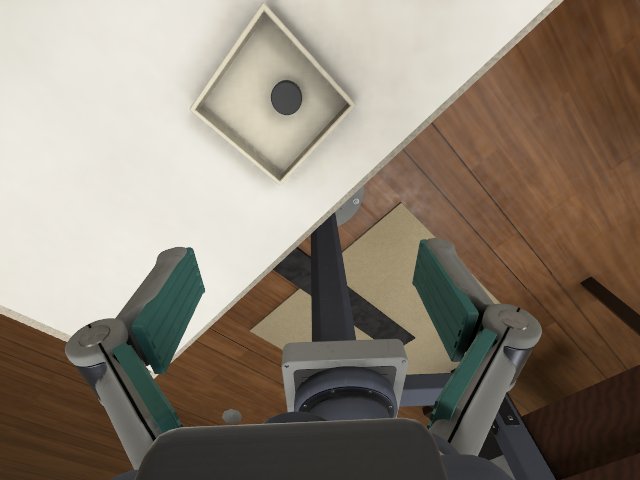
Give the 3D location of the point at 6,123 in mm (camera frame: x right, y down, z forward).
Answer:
(-346, -129, 333)

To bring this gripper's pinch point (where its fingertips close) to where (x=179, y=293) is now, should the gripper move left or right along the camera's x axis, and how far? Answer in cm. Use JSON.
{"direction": "left", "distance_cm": 4.8}

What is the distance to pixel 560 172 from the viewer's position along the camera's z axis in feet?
4.25

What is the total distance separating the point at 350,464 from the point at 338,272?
2.423 ft

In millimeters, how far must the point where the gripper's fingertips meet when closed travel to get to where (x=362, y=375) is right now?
274

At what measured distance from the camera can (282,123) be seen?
338mm

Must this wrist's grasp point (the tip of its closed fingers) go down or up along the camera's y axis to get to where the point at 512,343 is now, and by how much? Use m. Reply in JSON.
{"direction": "down", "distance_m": 0.018}

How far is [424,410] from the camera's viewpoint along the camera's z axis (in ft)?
7.17

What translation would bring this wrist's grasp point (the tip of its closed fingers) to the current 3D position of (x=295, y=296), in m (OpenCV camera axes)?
(-0.125, 0.288, 1.463)

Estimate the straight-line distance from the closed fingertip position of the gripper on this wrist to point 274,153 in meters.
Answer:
0.25

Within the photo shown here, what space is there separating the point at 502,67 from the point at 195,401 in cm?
253.4

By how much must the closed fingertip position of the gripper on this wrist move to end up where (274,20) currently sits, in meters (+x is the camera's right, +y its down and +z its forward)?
(-0.036, -0.208, 0.136)

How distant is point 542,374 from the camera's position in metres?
2.07

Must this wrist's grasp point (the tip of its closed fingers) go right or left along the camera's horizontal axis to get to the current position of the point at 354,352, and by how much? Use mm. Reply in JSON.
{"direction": "right", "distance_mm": 48}

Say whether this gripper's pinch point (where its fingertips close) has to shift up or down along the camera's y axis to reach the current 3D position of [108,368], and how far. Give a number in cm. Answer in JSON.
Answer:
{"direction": "down", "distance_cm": 2.4}

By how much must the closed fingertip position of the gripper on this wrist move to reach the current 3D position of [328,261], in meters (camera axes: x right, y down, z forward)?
(0.028, 0.046, 0.669)

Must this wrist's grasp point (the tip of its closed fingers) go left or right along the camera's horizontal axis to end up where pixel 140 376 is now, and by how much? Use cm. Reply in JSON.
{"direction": "left", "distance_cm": 4.1}

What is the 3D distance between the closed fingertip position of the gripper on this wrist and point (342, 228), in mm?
1279

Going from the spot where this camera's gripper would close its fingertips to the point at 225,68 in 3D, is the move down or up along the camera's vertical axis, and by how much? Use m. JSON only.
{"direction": "up", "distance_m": 0.180}

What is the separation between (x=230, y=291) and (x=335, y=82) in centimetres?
33.1
